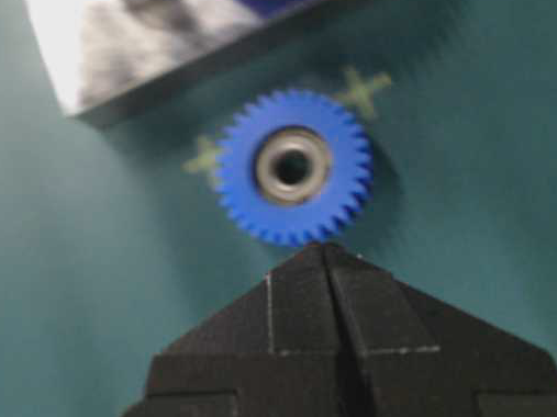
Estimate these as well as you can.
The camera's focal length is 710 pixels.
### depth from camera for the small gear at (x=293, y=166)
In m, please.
approx. 0.291m

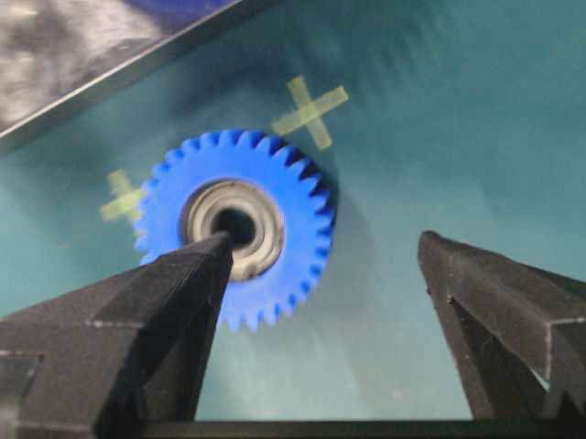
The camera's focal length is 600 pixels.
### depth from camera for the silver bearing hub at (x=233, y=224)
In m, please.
approx. 0.191m

